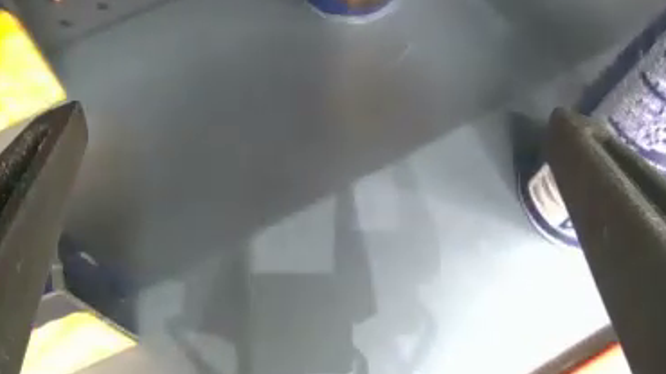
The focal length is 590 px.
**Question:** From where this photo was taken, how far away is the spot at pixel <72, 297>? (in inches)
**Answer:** Depth: 7.5 in.

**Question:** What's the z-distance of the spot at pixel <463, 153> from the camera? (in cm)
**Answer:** The spot at pixel <463, 153> sits about 32.9 cm away.

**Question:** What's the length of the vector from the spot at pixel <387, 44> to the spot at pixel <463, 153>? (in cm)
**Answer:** Best guess: 8.1 cm.

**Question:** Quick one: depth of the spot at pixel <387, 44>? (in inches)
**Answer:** The depth is 14.0 in.

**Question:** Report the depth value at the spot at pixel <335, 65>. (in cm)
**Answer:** Roughly 34.5 cm.

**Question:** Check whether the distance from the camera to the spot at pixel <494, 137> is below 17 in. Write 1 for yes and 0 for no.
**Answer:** 1

